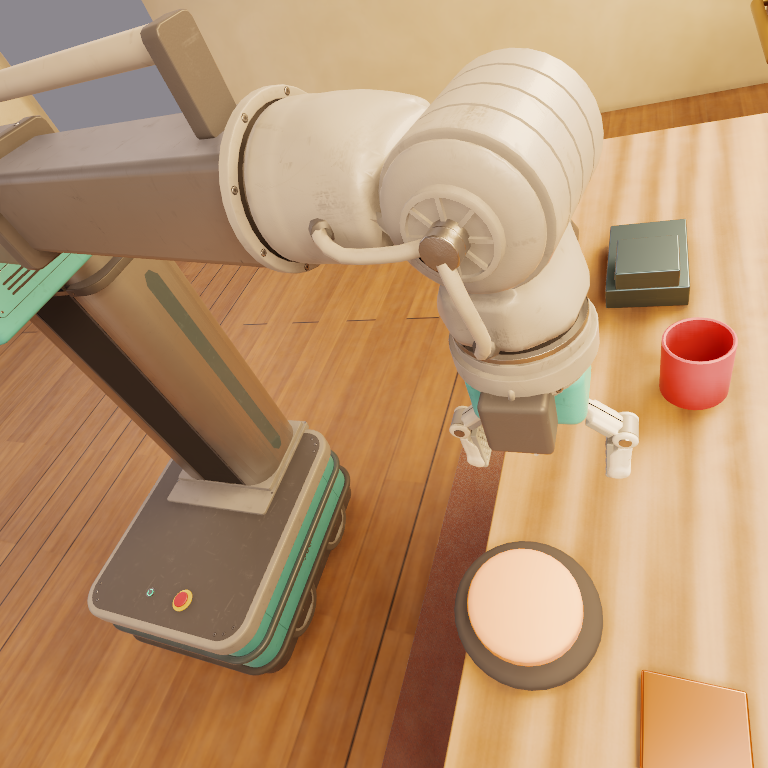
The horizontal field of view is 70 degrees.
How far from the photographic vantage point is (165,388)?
110.3cm

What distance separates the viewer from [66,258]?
0.782 m

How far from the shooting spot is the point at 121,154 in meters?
0.279

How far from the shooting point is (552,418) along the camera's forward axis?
0.253 m

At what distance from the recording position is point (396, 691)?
3.966ft

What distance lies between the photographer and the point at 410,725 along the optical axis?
1147mm

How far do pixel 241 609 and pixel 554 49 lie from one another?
2.642m

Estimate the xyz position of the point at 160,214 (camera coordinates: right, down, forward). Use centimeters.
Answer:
(-11.4, -8.7, 28.0)

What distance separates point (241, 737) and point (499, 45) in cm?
285.1

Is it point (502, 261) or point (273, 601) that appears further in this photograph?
point (273, 601)

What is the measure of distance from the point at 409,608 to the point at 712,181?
107.9cm

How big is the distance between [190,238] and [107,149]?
0.072 m

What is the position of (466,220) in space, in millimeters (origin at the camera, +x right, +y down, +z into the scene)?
(27, -53, 177)

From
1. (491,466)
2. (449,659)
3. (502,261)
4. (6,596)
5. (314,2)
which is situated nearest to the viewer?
(502,261)

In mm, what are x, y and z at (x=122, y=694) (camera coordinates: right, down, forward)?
(-675, 802, 1412)

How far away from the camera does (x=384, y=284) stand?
2261 millimetres

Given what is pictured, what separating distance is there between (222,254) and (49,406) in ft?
8.539

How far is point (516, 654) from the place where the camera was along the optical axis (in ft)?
1.249

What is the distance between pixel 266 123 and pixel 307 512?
1.206 meters

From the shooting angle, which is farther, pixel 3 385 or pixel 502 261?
pixel 3 385

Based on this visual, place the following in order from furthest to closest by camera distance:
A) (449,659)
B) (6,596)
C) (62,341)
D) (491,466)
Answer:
(6,596) > (491,466) > (449,659) > (62,341)

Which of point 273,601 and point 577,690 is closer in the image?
point 577,690

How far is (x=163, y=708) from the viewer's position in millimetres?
1352
